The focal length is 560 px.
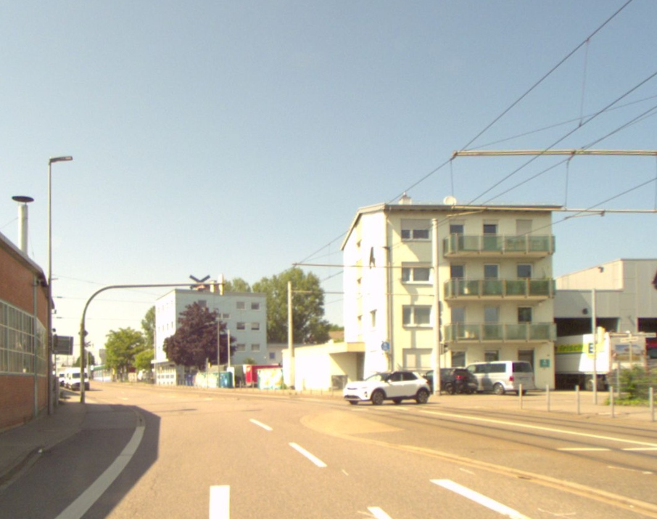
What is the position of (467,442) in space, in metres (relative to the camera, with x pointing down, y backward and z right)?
(3.93, -12.16, 2.89)

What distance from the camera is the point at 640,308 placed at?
1610 inches

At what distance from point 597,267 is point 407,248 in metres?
14.7

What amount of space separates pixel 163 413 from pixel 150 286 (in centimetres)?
989

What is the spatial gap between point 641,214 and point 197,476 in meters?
14.5

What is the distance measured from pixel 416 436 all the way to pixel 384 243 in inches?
990

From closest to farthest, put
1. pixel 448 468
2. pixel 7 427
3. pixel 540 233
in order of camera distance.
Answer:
pixel 448 468 < pixel 7 427 < pixel 540 233

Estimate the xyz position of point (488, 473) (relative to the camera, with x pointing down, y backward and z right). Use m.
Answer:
(3.36, -8.88, 2.46)

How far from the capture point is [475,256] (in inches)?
1528

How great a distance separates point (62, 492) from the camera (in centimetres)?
714

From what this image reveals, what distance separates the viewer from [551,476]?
27.9 ft

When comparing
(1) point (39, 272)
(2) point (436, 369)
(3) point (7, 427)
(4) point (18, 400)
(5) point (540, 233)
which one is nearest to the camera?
(3) point (7, 427)

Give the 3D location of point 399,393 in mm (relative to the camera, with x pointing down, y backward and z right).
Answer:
(5913, -24873, 2979)

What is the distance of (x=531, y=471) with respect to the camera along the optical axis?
8.87 metres

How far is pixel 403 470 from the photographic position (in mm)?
9242

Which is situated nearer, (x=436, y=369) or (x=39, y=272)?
(x=39, y=272)

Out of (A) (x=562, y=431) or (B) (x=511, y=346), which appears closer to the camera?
(A) (x=562, y=431)

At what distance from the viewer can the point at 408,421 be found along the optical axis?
17205 millimetres

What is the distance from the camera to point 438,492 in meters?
7.51

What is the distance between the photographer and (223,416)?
1968 centimetres

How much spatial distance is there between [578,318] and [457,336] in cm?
1331

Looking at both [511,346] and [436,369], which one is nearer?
[436,369]

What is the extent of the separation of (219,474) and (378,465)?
2877mm
